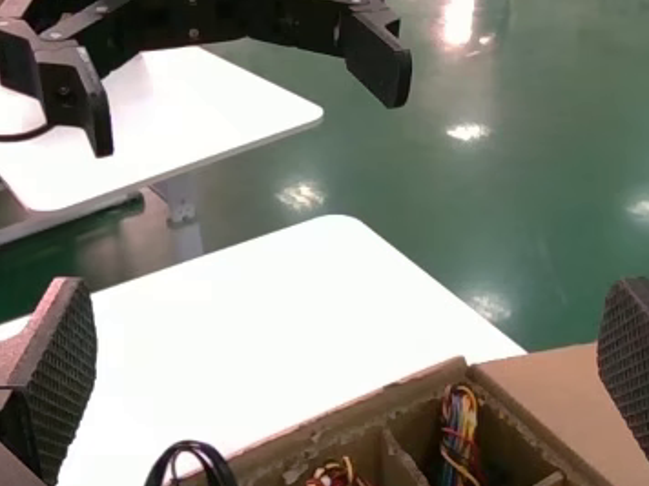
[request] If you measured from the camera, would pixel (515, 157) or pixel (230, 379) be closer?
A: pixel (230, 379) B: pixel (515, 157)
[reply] A
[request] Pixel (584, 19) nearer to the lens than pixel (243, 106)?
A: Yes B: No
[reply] B
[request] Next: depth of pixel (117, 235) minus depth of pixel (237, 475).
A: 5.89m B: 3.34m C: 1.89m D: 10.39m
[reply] C
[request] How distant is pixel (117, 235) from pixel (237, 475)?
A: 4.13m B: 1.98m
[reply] B
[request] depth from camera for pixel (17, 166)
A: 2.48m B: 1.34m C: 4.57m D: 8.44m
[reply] B
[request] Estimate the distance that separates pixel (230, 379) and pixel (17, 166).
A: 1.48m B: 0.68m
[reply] B
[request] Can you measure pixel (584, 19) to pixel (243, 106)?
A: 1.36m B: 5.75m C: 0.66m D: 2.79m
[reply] D
